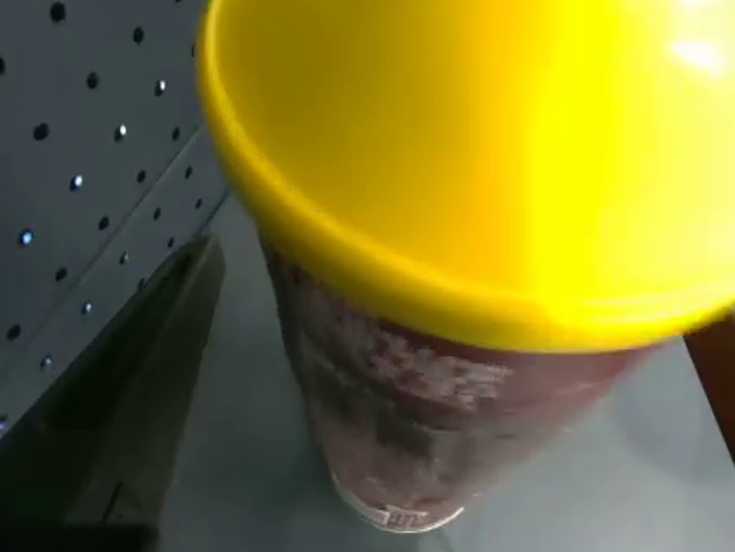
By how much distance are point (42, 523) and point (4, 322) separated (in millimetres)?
161

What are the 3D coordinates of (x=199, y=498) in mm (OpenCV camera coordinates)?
(-67, 89, 233)

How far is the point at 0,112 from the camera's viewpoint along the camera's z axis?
176 millimetres

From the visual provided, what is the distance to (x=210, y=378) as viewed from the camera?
0.850 feet

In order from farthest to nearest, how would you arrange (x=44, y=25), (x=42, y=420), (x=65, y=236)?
(x=65, y=236)
(x=44, y=25)
(x=42, y=420)

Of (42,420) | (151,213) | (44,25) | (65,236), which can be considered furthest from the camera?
(151,213)

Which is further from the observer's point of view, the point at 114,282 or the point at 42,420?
the point at 114,282

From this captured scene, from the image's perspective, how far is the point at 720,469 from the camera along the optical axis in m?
0.23

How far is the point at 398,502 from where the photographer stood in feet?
0.49

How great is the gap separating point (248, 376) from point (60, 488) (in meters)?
0.19

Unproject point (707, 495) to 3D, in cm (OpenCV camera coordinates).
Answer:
(14.1, 9.1, 22.8)

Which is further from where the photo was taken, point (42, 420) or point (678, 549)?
point (678, 549)

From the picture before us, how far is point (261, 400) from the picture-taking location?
0.831 feet

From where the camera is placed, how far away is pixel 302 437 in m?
0.24

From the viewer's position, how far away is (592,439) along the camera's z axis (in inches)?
9.51

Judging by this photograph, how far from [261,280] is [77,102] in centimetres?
11.4

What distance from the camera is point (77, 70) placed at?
0.20 meters

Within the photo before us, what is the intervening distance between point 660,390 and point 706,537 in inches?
2.43

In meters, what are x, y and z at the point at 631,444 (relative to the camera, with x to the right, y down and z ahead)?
(0.114, 0.073, 0.240)

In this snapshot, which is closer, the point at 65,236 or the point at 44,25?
the point at 44,25

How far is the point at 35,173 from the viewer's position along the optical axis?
195 millimetres

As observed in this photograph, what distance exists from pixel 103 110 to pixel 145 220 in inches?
2.15

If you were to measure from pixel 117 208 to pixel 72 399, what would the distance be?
6.62 inches
